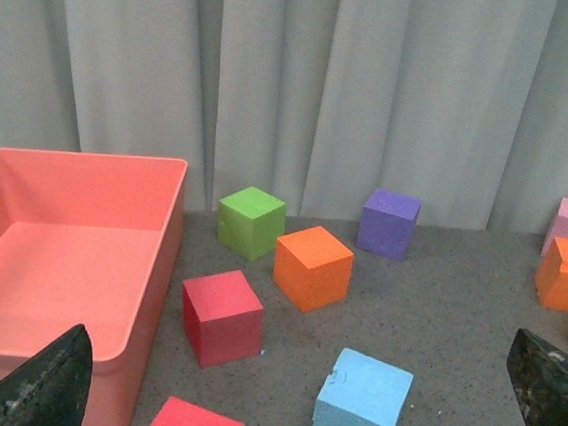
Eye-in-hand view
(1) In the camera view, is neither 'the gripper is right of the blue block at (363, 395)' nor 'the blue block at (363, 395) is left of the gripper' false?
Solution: no
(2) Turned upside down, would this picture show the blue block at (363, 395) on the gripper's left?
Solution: yes
